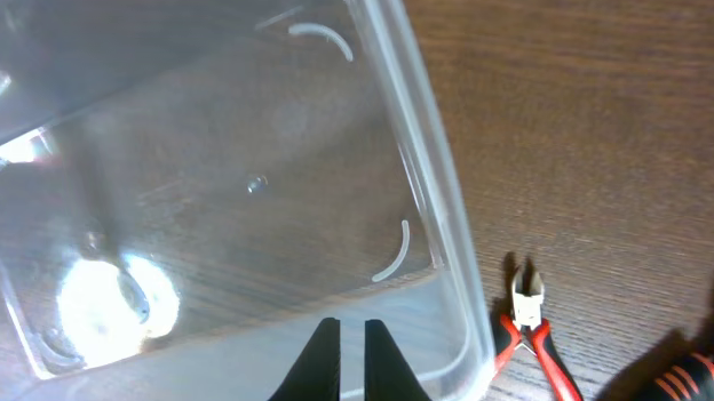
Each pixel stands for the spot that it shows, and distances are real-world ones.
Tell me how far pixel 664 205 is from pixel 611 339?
0.073 meters

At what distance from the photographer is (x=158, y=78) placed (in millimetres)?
221

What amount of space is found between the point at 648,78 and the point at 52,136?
0.345 m

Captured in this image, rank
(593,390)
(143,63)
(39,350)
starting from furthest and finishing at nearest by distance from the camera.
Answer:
1. (39,350)
2. (143,63)
3. (593,390)

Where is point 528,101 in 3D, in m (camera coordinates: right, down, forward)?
(0.086, -0.050, 0.188)

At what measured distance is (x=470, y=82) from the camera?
0.192 metres

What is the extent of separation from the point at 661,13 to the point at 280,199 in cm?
21.0

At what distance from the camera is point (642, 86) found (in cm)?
17.9

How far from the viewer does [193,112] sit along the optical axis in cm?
21.9

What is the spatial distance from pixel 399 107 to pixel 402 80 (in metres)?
0.014

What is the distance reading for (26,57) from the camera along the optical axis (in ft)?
0.773

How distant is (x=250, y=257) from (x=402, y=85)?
0.133m

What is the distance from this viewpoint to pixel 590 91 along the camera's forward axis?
0.183 meters

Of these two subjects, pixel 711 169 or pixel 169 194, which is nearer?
pixel 711 169

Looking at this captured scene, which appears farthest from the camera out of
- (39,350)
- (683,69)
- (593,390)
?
(39,350)

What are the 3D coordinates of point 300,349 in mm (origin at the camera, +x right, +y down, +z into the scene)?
(-34, 90, 223)

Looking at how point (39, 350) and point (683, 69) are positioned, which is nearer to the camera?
point (683, 69)

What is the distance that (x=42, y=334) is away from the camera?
255 mm

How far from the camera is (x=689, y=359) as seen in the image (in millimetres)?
182

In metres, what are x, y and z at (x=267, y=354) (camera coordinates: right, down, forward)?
(-0.055, 0.095, 0.227)

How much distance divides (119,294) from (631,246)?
0.990 ft

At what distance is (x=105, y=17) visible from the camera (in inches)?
8.80
